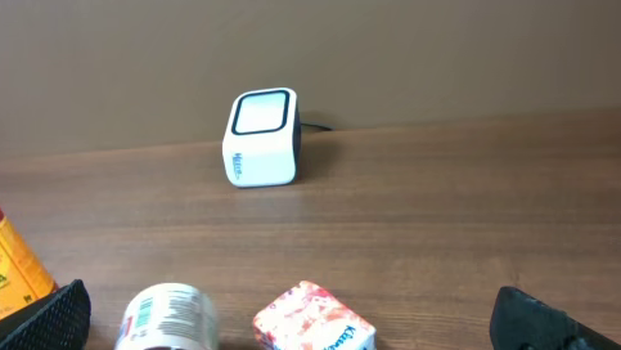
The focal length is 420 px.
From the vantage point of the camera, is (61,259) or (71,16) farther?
(71,16)

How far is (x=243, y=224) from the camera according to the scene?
0.46 metres

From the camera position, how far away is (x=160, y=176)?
1.926 ft

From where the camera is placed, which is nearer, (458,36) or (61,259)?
(61,259)

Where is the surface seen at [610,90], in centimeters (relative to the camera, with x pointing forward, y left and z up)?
(54.8, -38.7, 11.0)

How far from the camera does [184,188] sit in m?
0.55

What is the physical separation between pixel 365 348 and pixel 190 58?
0.49 m

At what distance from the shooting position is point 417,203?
43.7 cm

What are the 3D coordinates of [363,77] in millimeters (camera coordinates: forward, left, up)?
(588, -74, 138)

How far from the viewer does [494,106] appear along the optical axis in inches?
22.90

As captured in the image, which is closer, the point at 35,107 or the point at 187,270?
the point at 187,270

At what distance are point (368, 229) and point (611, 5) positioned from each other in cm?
40.4

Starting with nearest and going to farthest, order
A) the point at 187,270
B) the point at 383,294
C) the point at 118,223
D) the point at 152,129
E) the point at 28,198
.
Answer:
the point at 383,294 → the point at 187,270 → the point at 118,223 → the point at 28,198 → the point at 152,129

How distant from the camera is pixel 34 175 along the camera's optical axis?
2.192 feet

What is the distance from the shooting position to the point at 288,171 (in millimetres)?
504

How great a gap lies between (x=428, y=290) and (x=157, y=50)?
508mm

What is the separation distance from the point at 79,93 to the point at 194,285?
1.530 ft

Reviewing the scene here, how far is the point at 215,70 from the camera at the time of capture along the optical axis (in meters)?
0.61

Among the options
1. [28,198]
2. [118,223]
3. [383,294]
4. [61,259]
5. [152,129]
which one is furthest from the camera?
[152,129]

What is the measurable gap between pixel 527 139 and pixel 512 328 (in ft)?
1.60

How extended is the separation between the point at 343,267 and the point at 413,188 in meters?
0.14

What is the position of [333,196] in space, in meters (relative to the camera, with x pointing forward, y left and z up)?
(0.476, -0.026, -0.023)

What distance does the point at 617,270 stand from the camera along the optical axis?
12.79 inches
